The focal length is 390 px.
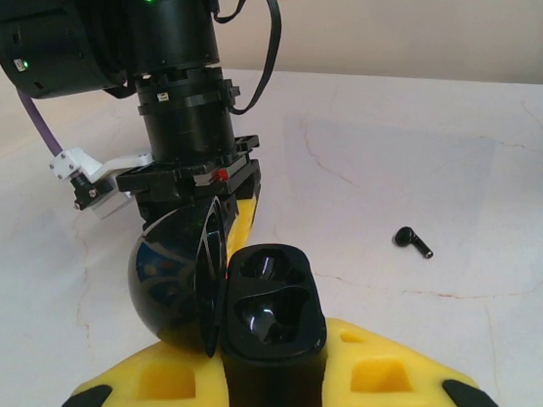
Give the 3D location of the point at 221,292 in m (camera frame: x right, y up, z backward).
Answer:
(-0.011, -0.019, -0.083)

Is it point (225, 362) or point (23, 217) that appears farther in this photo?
point (23, 217)

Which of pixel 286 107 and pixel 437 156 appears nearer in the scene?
pixel 437 156

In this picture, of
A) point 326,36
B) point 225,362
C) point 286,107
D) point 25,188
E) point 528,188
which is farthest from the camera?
point 326,36

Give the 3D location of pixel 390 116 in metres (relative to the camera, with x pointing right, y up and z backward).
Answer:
(0.156, 0.114, -0.504)

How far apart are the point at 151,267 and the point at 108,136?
54.3 centimetres

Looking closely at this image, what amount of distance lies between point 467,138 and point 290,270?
16.42 inches

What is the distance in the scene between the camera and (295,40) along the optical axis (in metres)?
0.72

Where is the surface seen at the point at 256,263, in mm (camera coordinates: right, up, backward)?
(-4, -15, -99)

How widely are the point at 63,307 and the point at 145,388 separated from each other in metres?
0.28

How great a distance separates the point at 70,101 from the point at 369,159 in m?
0.52

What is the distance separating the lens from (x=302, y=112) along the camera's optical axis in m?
0.54

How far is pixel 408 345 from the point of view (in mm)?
241

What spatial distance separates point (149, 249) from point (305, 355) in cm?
3.4

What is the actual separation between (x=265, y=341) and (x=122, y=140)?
51.8 centimetres

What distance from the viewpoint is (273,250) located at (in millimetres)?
102

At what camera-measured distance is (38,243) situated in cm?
36.7

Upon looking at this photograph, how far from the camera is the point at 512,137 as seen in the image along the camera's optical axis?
1.405 feet

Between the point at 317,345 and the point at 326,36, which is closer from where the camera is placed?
the point at 317,345

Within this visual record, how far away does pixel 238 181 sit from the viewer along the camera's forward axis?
0.25 metres

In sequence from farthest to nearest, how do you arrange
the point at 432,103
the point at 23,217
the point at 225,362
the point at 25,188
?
the point at 432,103
the point at 25,188
the point at 23,217
the point at 225,362

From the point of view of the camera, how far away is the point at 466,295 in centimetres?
26.6

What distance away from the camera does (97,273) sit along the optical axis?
0.33m
